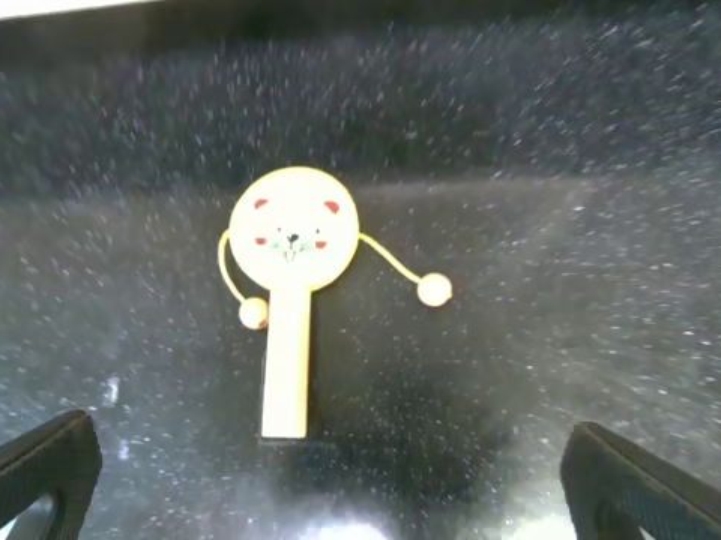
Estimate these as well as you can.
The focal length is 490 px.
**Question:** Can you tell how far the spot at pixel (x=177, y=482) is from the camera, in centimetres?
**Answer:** Approx. 18.8 cm

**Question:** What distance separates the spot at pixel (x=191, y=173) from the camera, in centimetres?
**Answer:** Approx. 21.1 cm

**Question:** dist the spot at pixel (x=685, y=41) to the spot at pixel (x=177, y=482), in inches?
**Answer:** Approx. 10.4 in

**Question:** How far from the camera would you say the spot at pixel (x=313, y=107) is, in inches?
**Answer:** Approx. 8.3 in

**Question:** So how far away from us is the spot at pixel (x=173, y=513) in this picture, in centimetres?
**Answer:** Approx. 18.7 cm

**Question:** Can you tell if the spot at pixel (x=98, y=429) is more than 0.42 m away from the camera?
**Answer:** No

